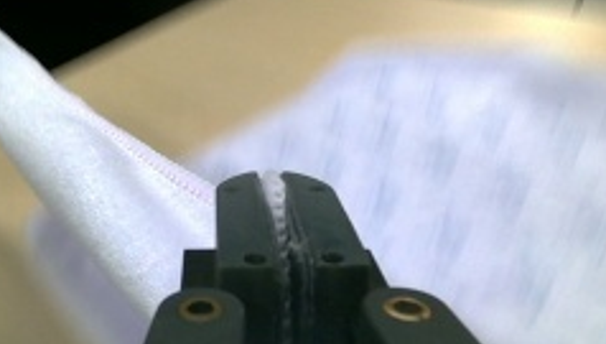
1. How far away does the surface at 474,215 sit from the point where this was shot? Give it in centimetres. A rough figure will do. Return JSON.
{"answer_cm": 38}
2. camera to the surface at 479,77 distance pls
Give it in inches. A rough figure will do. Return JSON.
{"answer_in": 20}
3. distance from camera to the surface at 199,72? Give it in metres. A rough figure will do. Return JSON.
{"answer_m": 0.62}
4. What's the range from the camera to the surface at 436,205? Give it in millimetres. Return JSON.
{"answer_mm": 386}
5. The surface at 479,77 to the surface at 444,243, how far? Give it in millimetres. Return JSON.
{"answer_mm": 204}
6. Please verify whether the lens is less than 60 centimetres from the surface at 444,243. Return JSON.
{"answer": true}
